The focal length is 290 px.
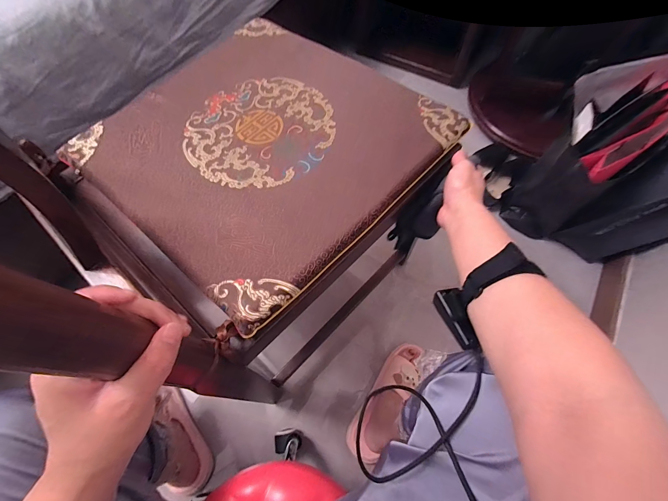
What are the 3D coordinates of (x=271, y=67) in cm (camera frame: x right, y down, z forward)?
(-12.0, -35.1, 55.1)

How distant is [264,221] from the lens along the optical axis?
0.364 metres

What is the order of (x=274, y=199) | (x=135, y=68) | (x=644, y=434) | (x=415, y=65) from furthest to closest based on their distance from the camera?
(x=415, y=65) > (x=135, y=68) > (x=274, y=199) > (x=644, y=434)

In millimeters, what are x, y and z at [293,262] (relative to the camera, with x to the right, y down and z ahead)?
(-48, 14, 336)

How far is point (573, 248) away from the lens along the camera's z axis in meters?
0.856

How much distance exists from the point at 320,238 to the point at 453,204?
173 mm

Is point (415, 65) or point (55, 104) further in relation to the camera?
point (415, 65)

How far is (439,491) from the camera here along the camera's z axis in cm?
29.0

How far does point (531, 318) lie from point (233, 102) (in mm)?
495

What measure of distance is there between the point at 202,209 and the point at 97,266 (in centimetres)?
12.8

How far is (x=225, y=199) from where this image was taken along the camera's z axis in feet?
1.251

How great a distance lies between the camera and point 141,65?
0.652m

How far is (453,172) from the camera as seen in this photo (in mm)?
376

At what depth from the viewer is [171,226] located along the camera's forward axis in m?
0.366

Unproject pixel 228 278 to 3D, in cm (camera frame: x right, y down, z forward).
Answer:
(-12.2, 3.2, 33.2)

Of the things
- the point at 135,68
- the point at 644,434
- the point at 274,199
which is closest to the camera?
the point at 644,434

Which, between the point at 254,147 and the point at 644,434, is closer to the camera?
the point at 644,434

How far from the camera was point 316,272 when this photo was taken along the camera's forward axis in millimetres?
340

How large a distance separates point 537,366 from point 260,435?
658 mm

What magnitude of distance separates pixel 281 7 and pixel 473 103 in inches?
29.66

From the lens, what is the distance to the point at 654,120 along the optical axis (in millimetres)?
644

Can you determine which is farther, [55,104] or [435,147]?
[55,104]

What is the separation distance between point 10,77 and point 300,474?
847 millimetres
